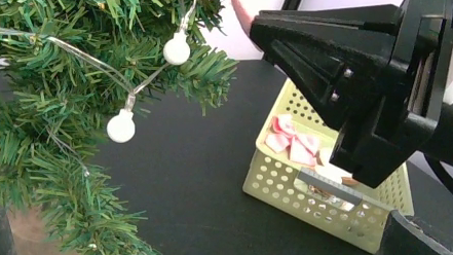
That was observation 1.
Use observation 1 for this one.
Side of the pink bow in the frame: right.
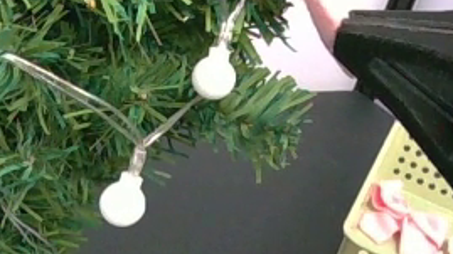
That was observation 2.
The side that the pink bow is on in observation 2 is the right.
